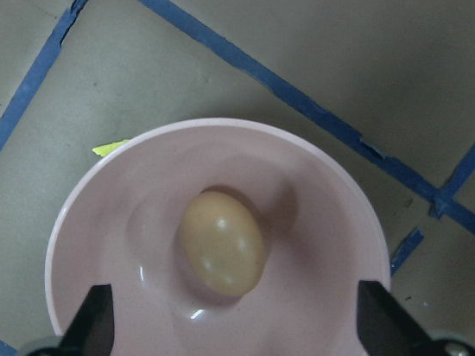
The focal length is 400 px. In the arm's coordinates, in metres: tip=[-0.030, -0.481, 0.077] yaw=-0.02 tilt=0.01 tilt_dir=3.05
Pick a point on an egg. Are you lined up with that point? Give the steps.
Egg: pixel (220, 235)
Where the gripper would land: (227, 251)
Offset right in the image ≈ -0.003 m
Offset up in the image ≈ 0.008 m
Image right, in the arm's axes = (cos(yaw), sin(yaw)) = (cos(-0.02), sin(-0.02)) = (1.000, -0.020)
Image up, in the arm's axes = (-sin(yaw), cos(yaw)) = (0.020, 1.000)
Move = offset right · image right + offset up · image up = -0.003 · (1.000, -0.020) + 0.008 · (0.020, 1.000) = (-0.003, 0.008) m
Target = tip + move = (-0.030, -0.481) + (-0.003, 0.008) = (-0.033, -0.473) m
Distance to move = √((-0.003)² + 0.008²) = 0.009 m
Lined up (within 0.02 m)? 0.009 < 0.02, so yes
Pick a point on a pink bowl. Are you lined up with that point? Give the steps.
Pink bowl: pixel (115, 231)
Where the gripper would land: (227, 251)
Offset right in the image ≈ -0.060 m
Offset up in the image ≈ 0.007 m
Image right, in the arm's axes = (cos(yaw), sin(yaw)) = (cos(-0.02), sin(-0.02)) = (1.000, -0.020)
Image up, in the arm's axes = (-sin(yaw), cos(yaw)) = (0.020, 1.000)
Move = offset right · image right + offset up · image up = -0.060 · (1.000, -0.020) + 0.007 · (0.020, 1.000) = (-0.060, 0.008) m
Target = tip + move = (-0.030, -0.481) + (-0.060, 0.008) = (-0.090, -0.473) m
Distance to move = √((-0.060)² + 0.008²) = 0.061 m
Lined up (within 0.02 m)? 0.061 ≥ 0.02, so no
